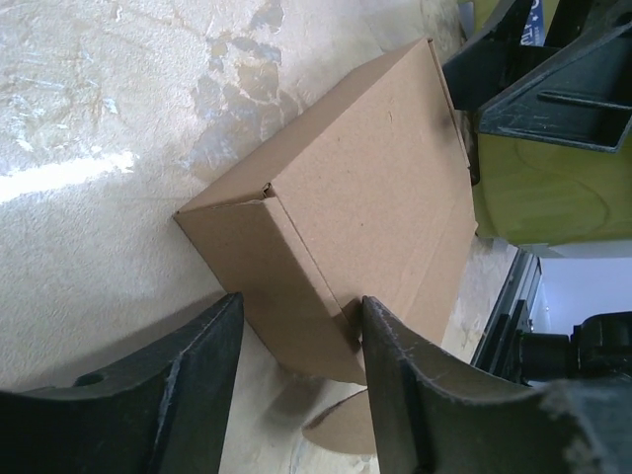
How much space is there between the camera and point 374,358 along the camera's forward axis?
0.357 feet

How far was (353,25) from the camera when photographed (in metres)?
0.26

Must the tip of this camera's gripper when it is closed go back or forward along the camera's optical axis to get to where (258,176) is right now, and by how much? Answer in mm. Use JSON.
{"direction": "back", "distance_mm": 19}

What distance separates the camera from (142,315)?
132mm

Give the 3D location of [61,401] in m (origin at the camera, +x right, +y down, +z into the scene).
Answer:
(-0.030, 0.018, 0.043)

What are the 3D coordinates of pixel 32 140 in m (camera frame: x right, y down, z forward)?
(-0.085, -0.029, 0.111)

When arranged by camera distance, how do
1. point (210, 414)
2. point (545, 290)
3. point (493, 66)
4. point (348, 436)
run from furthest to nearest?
point (545, 290)
point (493, 66)
point (348, 436)
point (210, 414)

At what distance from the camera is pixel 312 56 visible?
0.22 meters

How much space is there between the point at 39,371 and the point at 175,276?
0.163ft

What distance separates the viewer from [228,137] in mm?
169

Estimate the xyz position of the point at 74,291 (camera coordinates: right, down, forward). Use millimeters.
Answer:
(-76, 16, 116)

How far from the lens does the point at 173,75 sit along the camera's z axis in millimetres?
149

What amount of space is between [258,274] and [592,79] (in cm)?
20.7

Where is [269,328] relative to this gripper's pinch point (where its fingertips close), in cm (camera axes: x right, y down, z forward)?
(-1.4, 1.3, 1.4)

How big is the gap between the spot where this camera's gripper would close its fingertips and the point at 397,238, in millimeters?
57

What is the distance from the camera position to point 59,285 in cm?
11.3

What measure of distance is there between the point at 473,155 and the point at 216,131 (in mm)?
369

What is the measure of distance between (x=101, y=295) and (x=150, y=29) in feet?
0.33

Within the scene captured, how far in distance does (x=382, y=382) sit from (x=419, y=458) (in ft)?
0.11

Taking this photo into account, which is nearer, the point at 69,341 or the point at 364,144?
the point at 69,341

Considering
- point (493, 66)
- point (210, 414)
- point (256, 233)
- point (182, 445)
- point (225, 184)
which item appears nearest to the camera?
point (182, 445)

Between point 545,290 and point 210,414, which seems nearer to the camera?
point 210,414

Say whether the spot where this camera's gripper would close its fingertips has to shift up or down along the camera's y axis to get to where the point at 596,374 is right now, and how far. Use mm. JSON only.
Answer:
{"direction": "down", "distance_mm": 128}

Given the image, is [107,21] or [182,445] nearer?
[182,445]

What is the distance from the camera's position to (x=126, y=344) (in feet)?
0.42

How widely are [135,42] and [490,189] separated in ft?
1.20

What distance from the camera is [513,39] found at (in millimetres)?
276
